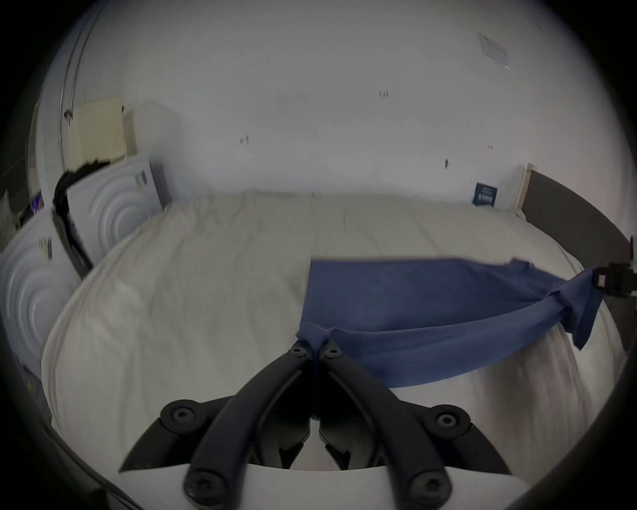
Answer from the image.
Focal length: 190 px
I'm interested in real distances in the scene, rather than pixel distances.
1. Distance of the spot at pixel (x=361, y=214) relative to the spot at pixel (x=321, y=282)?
33.7 cm
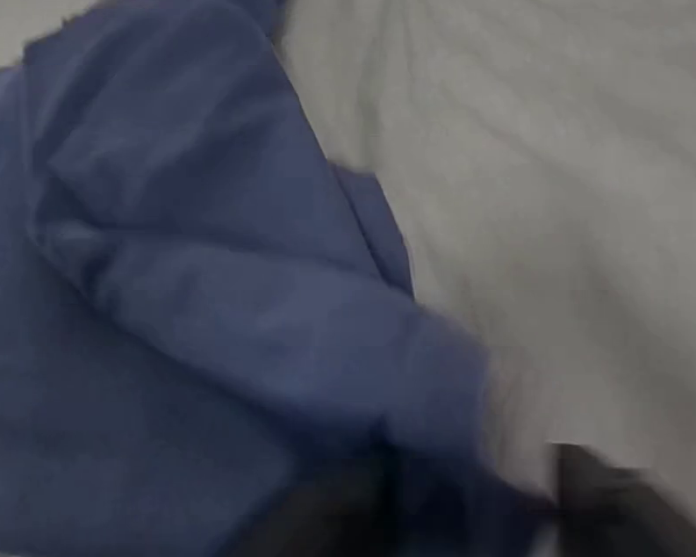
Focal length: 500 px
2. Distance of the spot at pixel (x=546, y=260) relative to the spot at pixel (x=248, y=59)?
15.1 cm
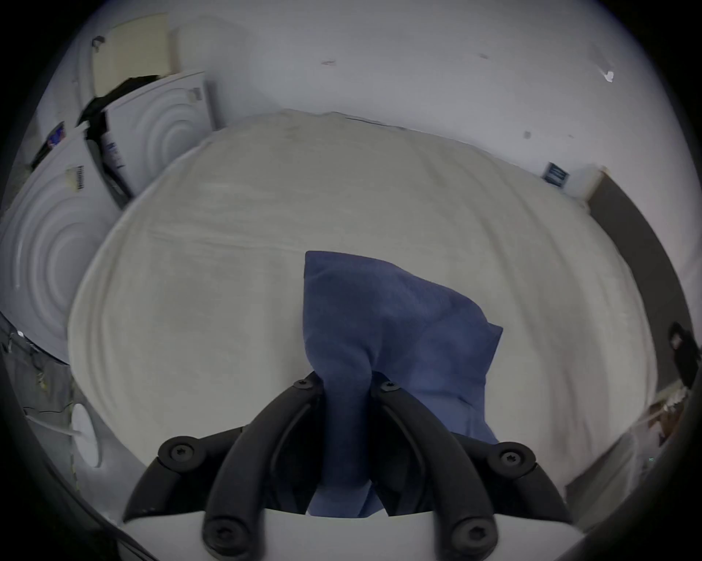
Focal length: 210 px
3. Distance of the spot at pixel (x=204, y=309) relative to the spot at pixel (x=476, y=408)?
33.8 cm
